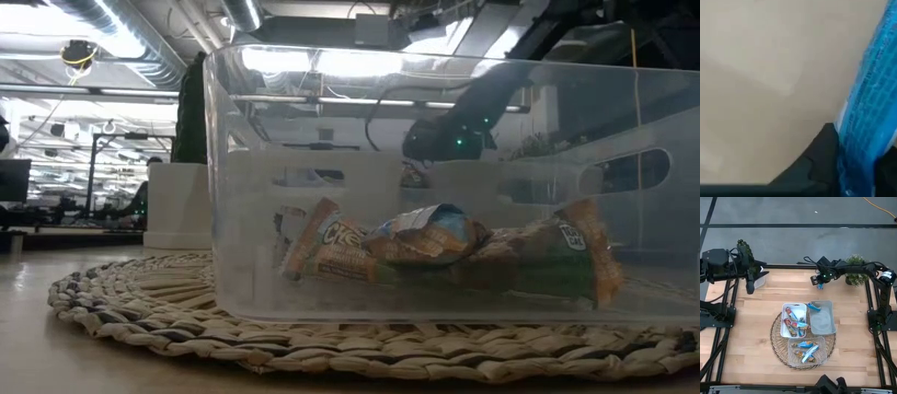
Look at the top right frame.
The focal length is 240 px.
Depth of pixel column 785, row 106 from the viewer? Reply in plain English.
The estimated depth of pixel column 785, row 106 from the camera is 4.8 inches.
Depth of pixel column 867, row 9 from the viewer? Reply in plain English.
The estimated depth of pixel column 867, row 9 from the camera is 4.1 inches.
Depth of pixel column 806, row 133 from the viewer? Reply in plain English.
The estimated depth of pixel column 806, row 133 from the camera is 4.7 inches.
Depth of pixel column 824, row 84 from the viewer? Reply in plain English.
The estimated depth of pixel column 824, row 84 from the camera is 4.5 inches.
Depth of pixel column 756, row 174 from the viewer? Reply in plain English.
The estimated depth of pixel column 756, row 174 from the camera is 5.2 inches.
